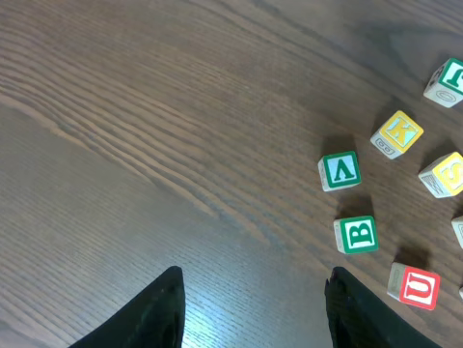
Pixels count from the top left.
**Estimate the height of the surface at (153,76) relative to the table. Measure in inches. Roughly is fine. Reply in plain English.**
Its height is 0 inches.

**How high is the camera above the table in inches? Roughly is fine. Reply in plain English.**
The camera is at 12 inches.

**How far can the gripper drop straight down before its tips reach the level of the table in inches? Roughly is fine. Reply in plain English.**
The drop is 8 inches.

